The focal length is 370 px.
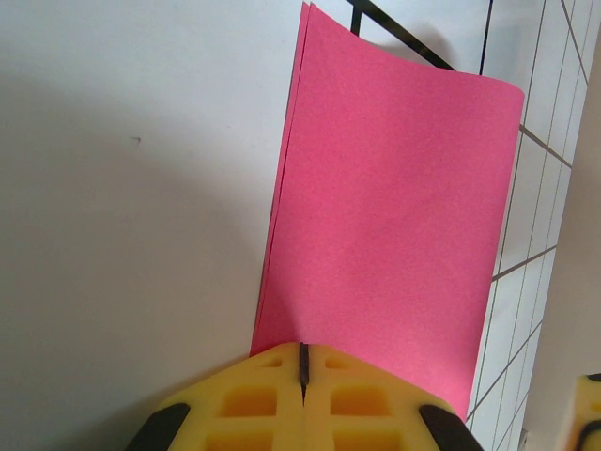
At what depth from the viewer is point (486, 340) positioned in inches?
10.36

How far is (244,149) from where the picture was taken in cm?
7.5

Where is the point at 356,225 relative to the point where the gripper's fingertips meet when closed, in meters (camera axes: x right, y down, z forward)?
(0.014, -0.035, 0.006)

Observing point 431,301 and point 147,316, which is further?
point 431,301

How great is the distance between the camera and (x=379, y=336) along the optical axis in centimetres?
10.8

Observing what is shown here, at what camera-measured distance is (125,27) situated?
54mm

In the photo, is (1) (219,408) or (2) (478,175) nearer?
(1) (219,408)

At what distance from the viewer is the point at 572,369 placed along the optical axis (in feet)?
1.704

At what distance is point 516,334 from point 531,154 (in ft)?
0.583

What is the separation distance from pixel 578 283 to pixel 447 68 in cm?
51.4

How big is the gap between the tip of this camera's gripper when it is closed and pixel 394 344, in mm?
32

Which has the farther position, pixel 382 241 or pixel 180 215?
pixel 382 241

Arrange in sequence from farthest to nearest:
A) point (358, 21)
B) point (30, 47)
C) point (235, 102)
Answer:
point (358, 21), point (235, 102), point (30, 47)

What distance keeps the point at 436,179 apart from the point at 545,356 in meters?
0.567

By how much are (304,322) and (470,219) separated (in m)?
0.061

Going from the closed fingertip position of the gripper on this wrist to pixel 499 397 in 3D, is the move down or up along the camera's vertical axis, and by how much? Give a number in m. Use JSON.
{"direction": "down", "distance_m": 0.121}

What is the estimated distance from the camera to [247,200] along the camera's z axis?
0.254ft

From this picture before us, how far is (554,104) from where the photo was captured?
1.025 feet

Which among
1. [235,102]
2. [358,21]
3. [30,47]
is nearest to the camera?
[30,47]

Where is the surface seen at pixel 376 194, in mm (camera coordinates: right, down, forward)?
(21, -9, 102)

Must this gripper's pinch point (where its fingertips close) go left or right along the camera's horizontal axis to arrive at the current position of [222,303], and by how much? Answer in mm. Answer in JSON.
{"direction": "left", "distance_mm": 17}

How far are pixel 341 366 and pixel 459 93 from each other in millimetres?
84

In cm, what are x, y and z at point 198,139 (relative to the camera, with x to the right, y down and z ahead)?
(-1.8, -1.6, 6.6)

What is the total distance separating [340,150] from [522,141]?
0.211m

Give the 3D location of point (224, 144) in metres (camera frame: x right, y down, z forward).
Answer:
(-0.014, -0.016, 0.071)

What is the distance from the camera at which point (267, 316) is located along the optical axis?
0.087m

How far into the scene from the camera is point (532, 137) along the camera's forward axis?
0.887 feet
